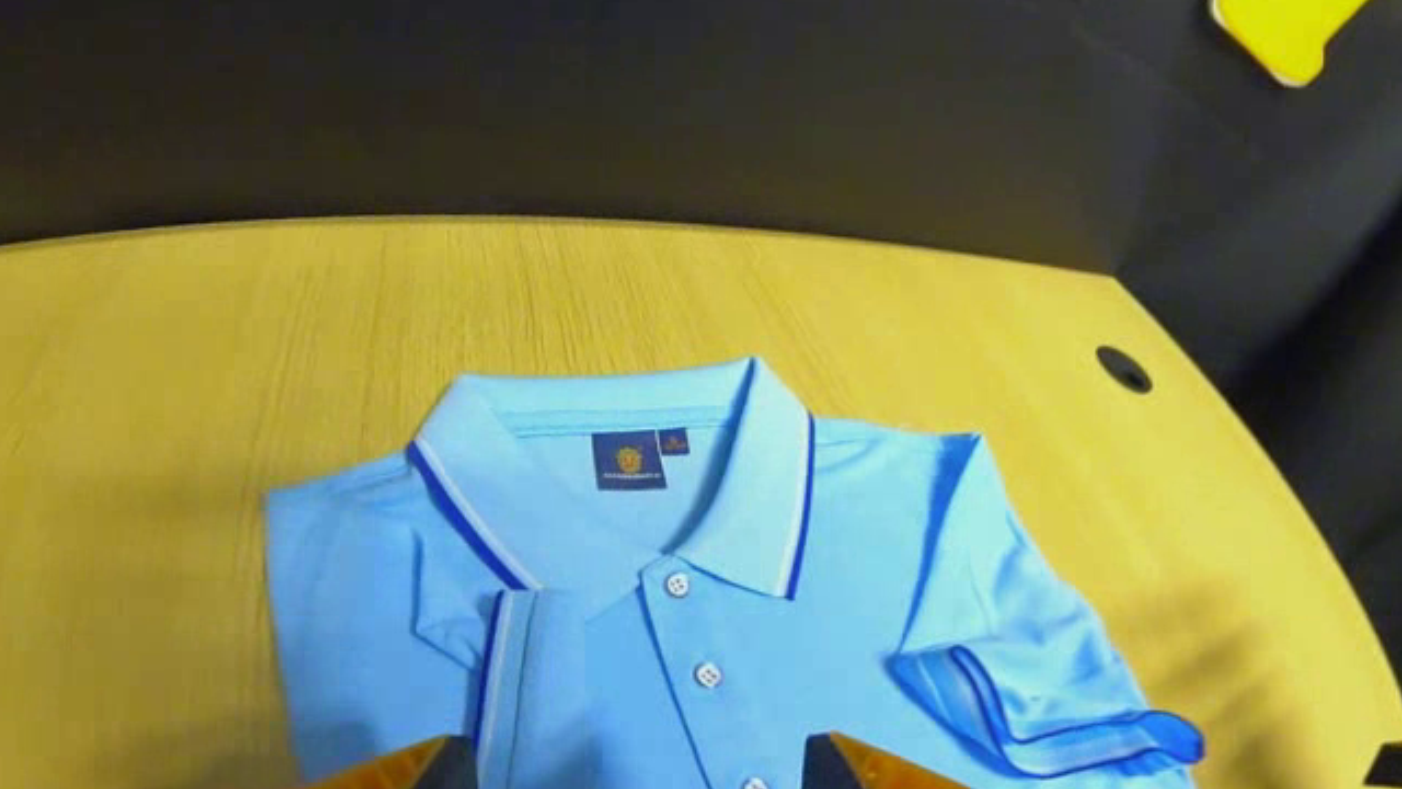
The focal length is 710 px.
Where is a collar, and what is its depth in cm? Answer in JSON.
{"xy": [524, 518], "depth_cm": 26.2}
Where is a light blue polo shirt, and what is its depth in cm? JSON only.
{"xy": [660, 573], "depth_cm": 25.6}
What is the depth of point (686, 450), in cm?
30.7
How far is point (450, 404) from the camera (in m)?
0.288
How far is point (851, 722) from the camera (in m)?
0.229
